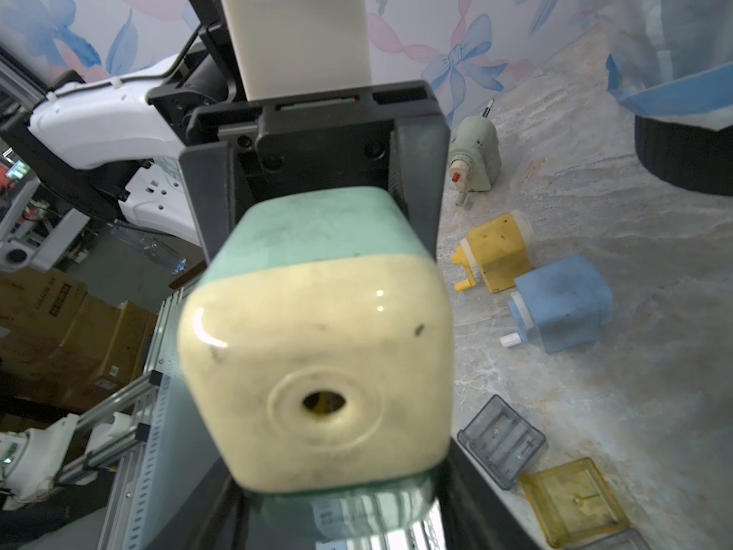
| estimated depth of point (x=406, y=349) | 2.0 inches |
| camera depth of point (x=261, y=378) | 2.1 inches |
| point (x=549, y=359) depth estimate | 13.2 inches |
